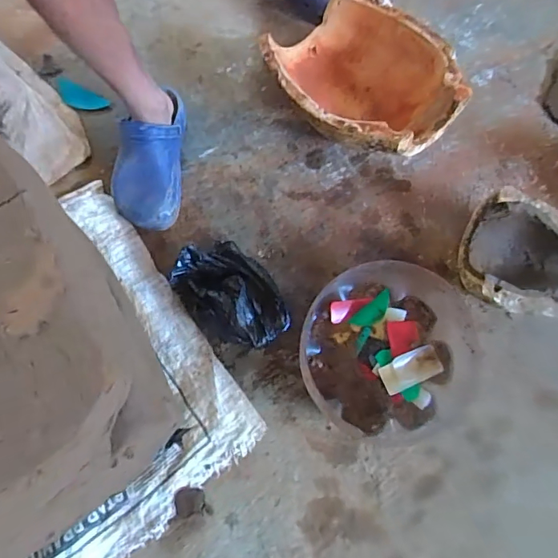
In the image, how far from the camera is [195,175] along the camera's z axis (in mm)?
820

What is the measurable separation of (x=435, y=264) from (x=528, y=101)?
420mm

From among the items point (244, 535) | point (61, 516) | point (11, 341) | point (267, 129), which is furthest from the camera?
point (267, 129)

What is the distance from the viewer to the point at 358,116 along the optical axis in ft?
2.728

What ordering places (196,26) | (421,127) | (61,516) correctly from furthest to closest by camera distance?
1. (196,26)
2. (421,127)
3. (61,516)

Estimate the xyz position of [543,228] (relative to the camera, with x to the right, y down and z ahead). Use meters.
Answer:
(0.426, -0.083, 0.691)

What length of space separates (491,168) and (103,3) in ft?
2.265

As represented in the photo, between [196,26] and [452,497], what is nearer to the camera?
[452,497]

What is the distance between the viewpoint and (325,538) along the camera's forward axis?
64.3 cm

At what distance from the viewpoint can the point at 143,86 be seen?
0.707 m

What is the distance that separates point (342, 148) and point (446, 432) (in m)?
0.513

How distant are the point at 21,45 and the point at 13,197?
68.4 centimetres

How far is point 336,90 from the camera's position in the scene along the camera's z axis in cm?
84.3

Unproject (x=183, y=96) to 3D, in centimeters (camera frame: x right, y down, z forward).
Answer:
(-17.9, -34.5, 83.1)

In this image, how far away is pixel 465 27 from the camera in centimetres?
91.4

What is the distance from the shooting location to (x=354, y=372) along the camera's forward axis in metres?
0.688

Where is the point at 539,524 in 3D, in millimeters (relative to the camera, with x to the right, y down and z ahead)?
(374, 349, 646)

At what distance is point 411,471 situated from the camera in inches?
26.22

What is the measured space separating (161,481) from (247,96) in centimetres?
68.5

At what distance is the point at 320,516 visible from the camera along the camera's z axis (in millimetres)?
651

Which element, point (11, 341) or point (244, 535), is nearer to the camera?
point (11, 341)

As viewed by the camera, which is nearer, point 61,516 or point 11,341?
point 11,341

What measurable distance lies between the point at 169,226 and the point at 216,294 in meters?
0.166
